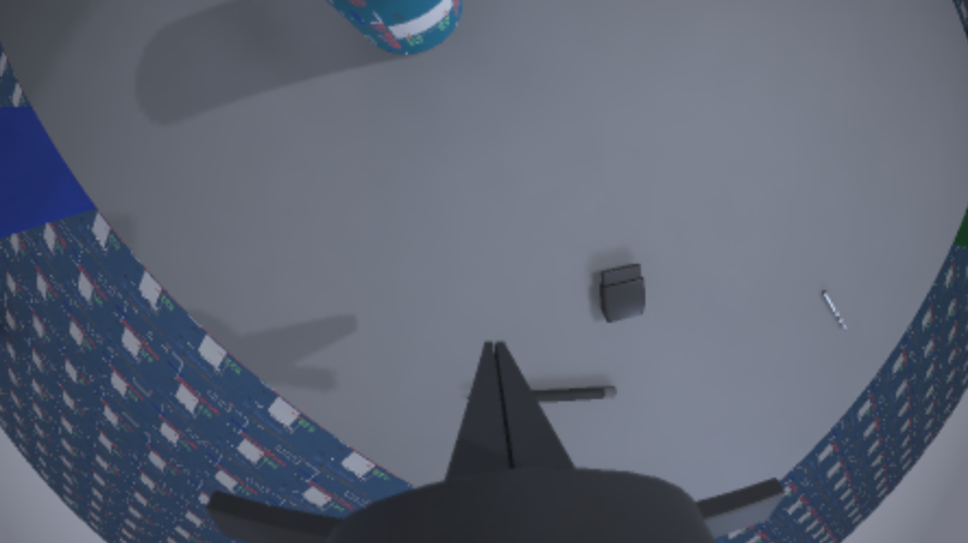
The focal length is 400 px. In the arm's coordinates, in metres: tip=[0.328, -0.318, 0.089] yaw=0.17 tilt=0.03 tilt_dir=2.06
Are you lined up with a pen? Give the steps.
Pen: pixel (574, 393)
Spot straight below the gripper: (486, 277)
Gap right in the image ~ 0.056 m
Gap up in the image ~ -0.072 m
Image right, in the arm's axes = (cos(yaw), sin(yaw)) = (cos(0.17), sin(0.17)) = (0.986, 0.169)
Image up, in the arm's axes = (-sin(yaw), cos(yaw)) = (-0.169, 0.986)
Move = gap right * image right + gap up * image up = 0.056 * (0.986, 0.169) + (-0.072) * (-0.169, 0.986) = (0.067, -0.062) m
Target = tip + move = (0.328, -0.318) + (0.067, -0.062) = (0.395, -0.380) m
Distance to move = sqrt(0.067**2 + (-0.062)**2) = 0.091 m
Lined up (within 0.02 m)? 0.091 >= 0.02, so no
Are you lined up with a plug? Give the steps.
Plug: pixel (622, 293)
Spot straight below the gripper: (486, 277)
Gap right in the image ~ 0.074 m
Gap up in the image ~ -0.006 m
Image right, in the arm's axes = (cos(yaw), sin(yaw)) = (cos(0.17), sin(0.17)) = (0.986, 0.169)
Image up, in the arm's axes = (-sin(yaw), cos(yaw)) = (-0.169, 0.986)
Move = gap right * image right + gap up * image up = 0.074 * (0.986, 0.169) + (-0.006) * (-0.169, 0.986) = (0.074, 0.007) m
Target = tip + move = (0.328, -0.318) + (0.074, 0.007) = (0.402, -0.311) m
Distance to move = sqrt(0.074**2 + 0.007**2) = 0.074 m
Lined up (within 0.02 m)? 0.074 >= 0.02, so no
